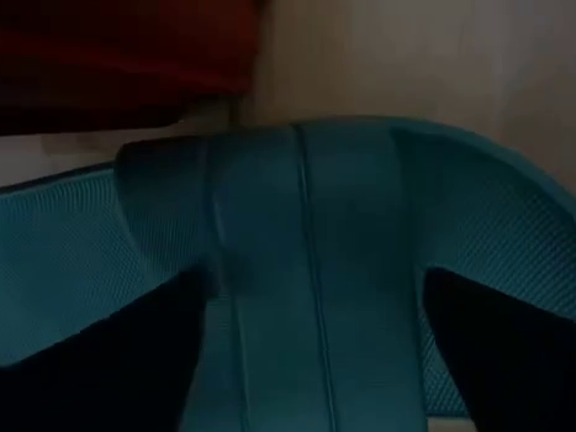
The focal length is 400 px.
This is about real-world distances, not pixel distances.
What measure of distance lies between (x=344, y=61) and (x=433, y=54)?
0.029 m

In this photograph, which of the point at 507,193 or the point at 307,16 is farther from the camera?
the point at 307,16

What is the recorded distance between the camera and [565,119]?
0.414 ft

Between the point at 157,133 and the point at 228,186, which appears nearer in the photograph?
the point at 228,186

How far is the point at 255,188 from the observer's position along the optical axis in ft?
0.368

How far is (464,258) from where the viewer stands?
0.117 metres

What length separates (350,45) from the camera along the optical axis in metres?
0.135

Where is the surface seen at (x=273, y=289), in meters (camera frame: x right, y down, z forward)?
(-0.004, 0.021, 0.117)

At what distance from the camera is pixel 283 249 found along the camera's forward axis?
11.5cm

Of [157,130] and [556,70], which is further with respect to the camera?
[157,130]

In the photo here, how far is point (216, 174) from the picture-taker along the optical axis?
0.373ft

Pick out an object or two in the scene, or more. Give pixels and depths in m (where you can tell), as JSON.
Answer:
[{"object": "teal slide", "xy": [524, 230]}, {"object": "wide strap", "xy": [302, 205], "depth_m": 0.112}]

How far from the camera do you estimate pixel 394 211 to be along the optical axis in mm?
112

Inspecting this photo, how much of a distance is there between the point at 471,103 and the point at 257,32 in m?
0.076

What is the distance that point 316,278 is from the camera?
0.116 meters

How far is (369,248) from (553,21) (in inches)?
3.48

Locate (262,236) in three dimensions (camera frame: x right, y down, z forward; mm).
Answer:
(-7, 6, 114)
